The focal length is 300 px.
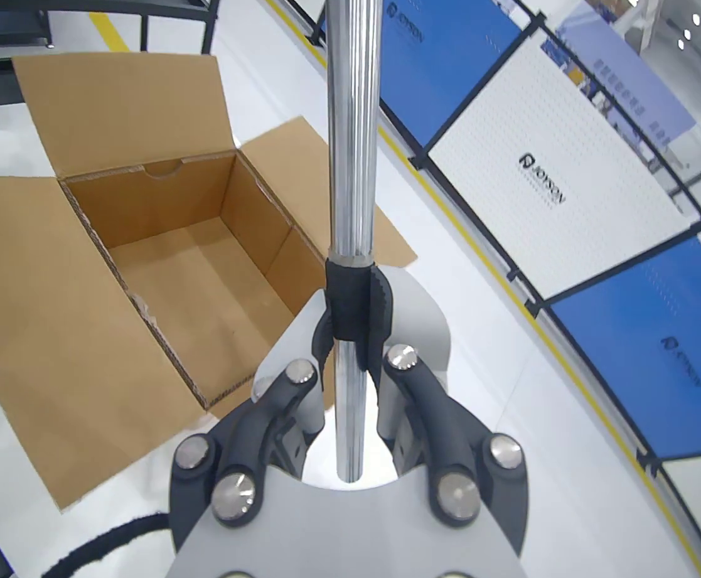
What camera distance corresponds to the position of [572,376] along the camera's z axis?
2.090m

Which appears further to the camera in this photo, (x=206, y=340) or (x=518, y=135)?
(x=518, y=135)

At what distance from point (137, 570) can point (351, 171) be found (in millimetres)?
476

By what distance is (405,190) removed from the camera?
6.948ft

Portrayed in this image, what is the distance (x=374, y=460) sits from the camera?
19.79 inches

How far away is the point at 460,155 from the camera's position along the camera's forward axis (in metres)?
2.228

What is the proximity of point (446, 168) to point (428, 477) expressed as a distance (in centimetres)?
257.8

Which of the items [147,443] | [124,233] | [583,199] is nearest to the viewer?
[147,443]

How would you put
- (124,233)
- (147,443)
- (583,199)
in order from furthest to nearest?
(583,199), (124,233), (147,443)

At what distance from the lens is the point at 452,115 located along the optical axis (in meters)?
2.120

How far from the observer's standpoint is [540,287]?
2203 mm

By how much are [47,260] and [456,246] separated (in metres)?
2.124

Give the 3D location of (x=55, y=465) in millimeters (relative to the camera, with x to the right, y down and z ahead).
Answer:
(-201, 120, 201)

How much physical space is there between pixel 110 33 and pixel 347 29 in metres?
2.190

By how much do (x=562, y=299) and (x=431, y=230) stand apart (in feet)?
3.589

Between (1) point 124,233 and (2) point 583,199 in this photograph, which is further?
(2) point 583,199

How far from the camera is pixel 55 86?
28.9cm

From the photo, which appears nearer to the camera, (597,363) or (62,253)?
(62,253)

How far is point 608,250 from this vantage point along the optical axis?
1839mm

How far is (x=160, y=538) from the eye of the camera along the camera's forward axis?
347 mm

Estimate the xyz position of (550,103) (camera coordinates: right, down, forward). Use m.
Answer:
(1.260, -1.163, 1.758)

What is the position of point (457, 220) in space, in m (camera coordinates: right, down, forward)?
(0.816, -0.496, 2.292)

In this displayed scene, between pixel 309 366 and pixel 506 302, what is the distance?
7.539 ft
